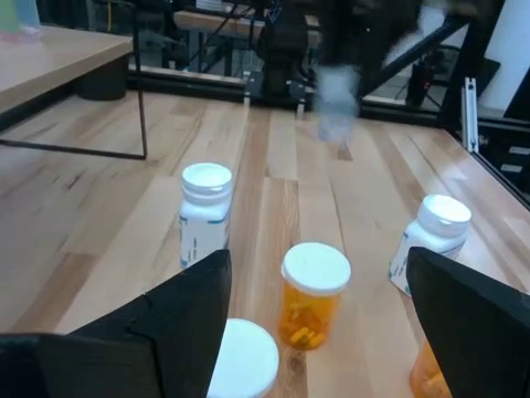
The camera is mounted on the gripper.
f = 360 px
Query: What's the left-right separation from the fingertips to the white bottle at (x=208, y=184) (cm)?
Result: 7.0cm to the left
Query: How far forward is the white bottle at (x=208, y=184), measured from the fingertips along where the gripper points (cm)?
Result: 16.2cm
Query: Are my finger tips less than 7cm off from the white cap at (x=316, y=264)? Reply YES or NO.
Result: NO
